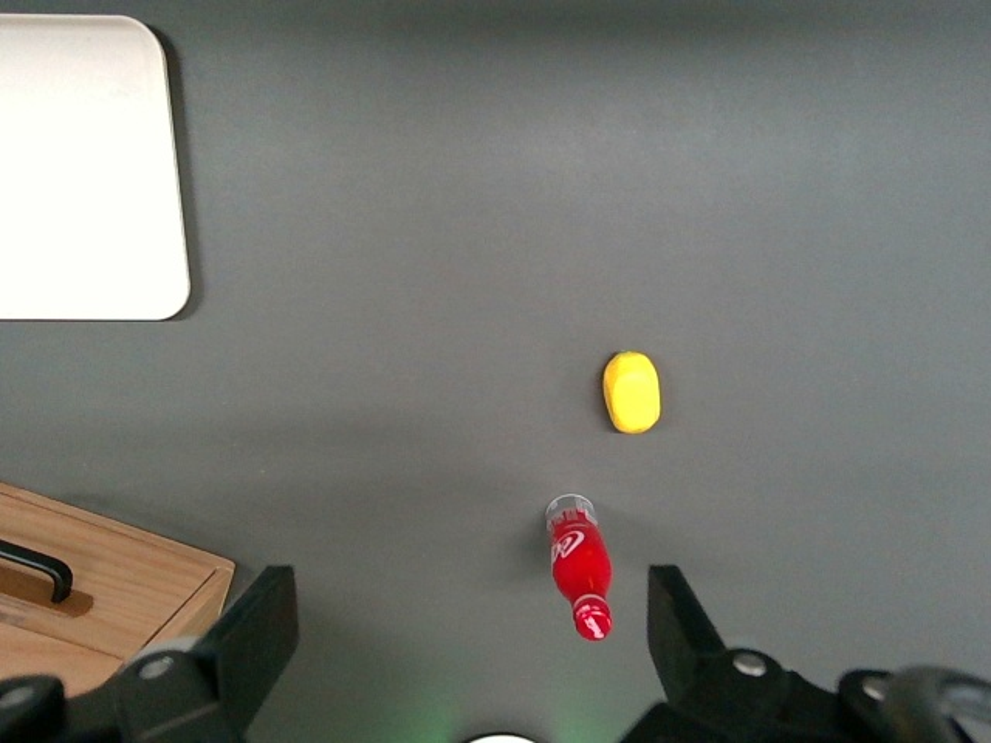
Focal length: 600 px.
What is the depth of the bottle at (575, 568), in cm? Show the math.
Real span: about 4.9 cm
Edge pixels: (554, 574), (609, 560)
Span in the image = sqrt((609 - 554)^2 + (574 - 560)^2) = 57 px
Depth = focal length * real span / span in the image = 600 * 4.9 / 57 = 51.6 cm
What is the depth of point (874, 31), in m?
0.53
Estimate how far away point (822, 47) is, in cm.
53.5
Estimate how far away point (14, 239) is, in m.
0.56
